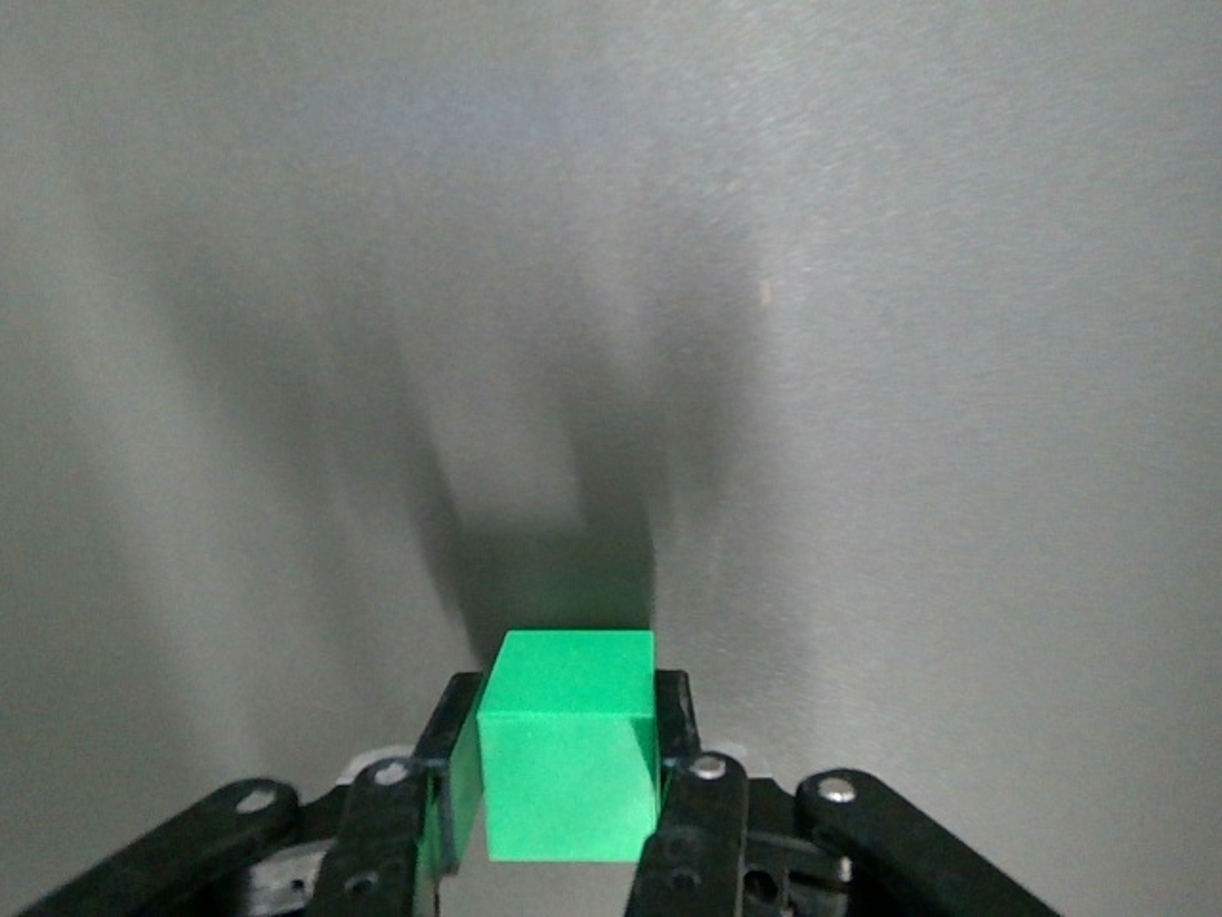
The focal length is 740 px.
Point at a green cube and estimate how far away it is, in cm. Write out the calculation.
Pixel: (566, 711)
Endpoints: (568, 631), (568, 860)
Span in pixels = 860 − 631 = 229 px
Physical span ≈ 4.7 cm
Distance from the camera = focal length × physical span ÷ span in pixels = 740 × 4.7 ÷ 229 = 15.2 cm
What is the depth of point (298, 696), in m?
0.181
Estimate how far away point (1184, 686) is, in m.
0.170
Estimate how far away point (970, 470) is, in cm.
16.0
